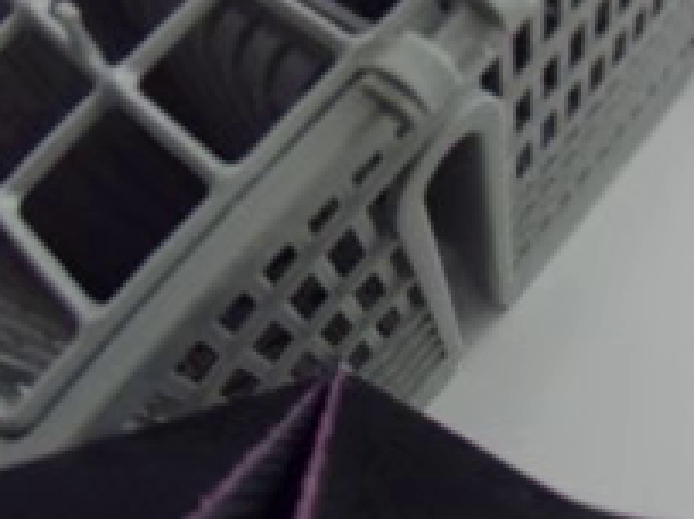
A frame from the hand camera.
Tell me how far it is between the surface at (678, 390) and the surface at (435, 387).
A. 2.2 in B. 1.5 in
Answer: A. 2.2 in
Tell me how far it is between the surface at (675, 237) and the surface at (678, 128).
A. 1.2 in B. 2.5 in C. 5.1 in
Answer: A. 1.2 in
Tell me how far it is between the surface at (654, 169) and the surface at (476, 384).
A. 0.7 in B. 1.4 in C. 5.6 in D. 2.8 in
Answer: D. 2.8 in
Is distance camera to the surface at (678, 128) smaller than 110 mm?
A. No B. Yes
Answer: A. No
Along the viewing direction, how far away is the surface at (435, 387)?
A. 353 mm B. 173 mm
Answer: B. 173 mm
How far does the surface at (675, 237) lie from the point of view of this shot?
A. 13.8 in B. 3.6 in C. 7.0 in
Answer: C. 7.0 in
